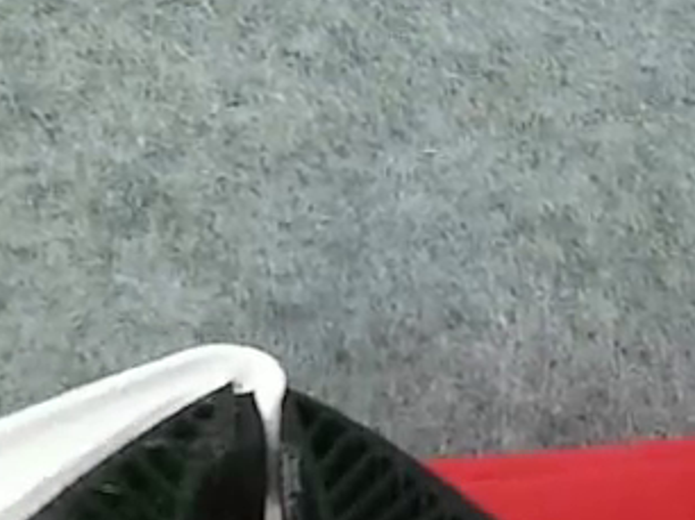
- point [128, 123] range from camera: 19.0 centimetres
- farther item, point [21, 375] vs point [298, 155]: Point [298, 155]
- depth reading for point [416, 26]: 21.6 centimetres
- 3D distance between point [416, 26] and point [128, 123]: 6.5 centimetres
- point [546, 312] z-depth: 20.0 centimetres
